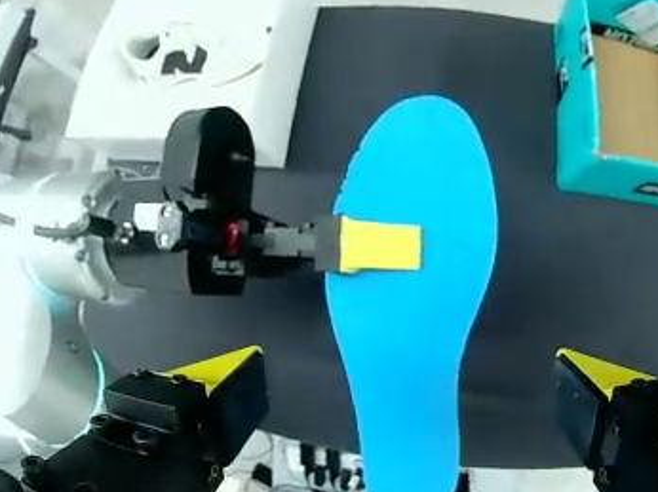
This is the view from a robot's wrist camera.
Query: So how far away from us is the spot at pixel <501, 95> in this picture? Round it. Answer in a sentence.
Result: From where the picture was taken, the spot at pixel <501, 95> is about 53 cm away.
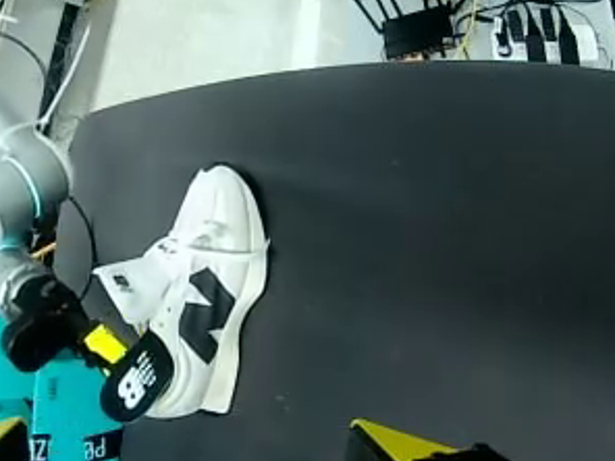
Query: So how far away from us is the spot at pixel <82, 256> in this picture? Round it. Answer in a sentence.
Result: From where the picture was taken, the spot at pixel <82, 256> is about 75 cm away.
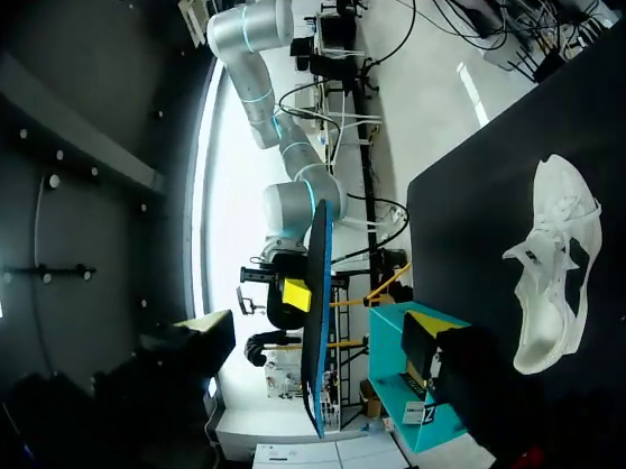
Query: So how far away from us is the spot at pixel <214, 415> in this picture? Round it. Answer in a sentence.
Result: From where the picture was taken, the spot at pixel <214, 415> is about 270 cm away.
